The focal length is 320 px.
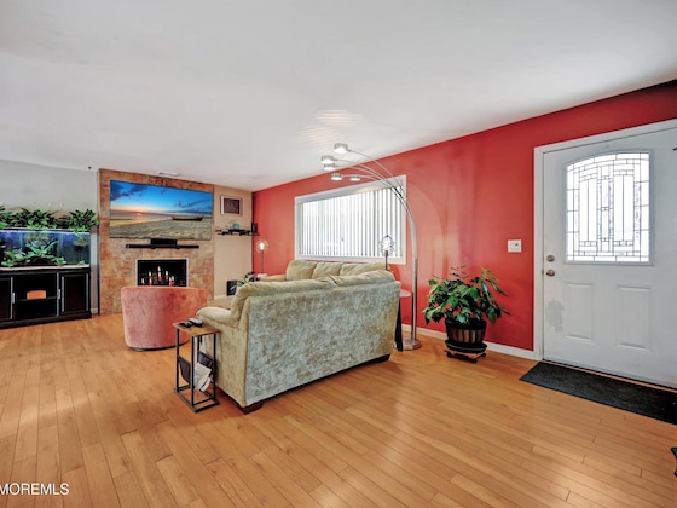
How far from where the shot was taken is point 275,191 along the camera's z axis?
23.7 ft

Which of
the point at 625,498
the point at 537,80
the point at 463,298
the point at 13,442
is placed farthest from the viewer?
the point at 463,298

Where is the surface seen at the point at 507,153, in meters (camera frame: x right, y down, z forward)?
(1.89, -1.14, 3.63)

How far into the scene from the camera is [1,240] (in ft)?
16.0

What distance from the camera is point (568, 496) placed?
5.19 ft

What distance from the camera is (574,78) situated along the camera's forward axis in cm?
263

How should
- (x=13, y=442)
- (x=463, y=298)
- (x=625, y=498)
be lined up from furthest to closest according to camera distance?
(x=463, y=298) > (x=13, y=442) > (x=625, y=498)

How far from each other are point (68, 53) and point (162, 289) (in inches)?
91.3

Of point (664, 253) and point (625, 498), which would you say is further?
point (664, 253)

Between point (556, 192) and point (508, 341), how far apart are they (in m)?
1.68

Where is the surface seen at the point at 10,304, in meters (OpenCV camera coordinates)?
(-4.86, 0.74, 4.66)

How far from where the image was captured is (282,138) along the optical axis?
4.09 meters

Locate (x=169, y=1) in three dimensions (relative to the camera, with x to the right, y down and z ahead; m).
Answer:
(-0.94, -1.41, 1.78)

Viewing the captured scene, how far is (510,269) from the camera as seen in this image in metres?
3.60

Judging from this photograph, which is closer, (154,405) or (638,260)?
(154,405)

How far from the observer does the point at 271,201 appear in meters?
7.33

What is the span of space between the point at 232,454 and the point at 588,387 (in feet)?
9.57

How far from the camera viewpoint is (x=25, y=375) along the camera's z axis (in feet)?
9.69

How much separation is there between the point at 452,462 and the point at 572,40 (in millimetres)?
2779

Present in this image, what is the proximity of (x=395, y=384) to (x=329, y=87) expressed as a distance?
2.66m

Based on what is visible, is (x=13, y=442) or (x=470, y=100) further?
(x=470, y=100)

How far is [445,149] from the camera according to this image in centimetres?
417

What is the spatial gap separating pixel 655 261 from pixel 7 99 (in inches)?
237
